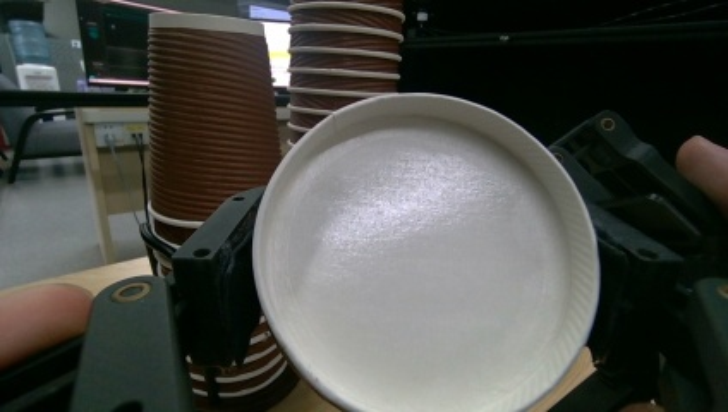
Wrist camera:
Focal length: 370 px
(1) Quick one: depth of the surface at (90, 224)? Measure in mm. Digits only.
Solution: 2179
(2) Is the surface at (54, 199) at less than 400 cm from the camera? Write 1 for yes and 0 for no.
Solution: 1
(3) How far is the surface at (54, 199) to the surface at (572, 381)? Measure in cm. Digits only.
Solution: 317.8
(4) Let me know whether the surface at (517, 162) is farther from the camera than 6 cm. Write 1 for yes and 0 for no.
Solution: 1
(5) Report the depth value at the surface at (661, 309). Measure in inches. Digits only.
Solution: 2.9
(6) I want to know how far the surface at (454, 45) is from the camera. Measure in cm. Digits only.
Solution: 122.4
